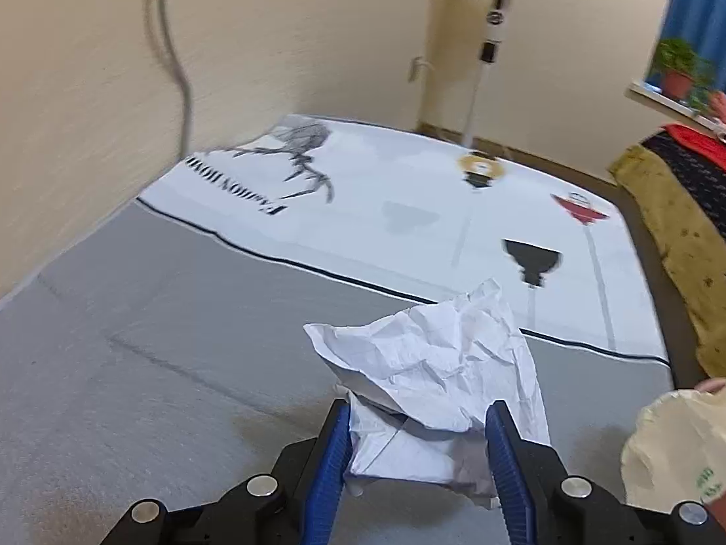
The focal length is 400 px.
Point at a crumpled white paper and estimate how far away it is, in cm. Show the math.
Position in the image: (441, 387)
Opposite edges: (410, 307), (455, 491)
Apparent size = sqrt((455 - 410)^2 + (491 - 307)^2) = 189 px
Real size: about 6.6 cm
Depth = focal length * real size / apparent size = 400 * 6.6 / 189 = 14.0 cm
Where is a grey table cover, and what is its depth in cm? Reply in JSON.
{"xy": [94, 406], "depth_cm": 16.3}
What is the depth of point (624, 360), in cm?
27.1
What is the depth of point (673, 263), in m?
0.654
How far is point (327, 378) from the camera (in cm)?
22.0
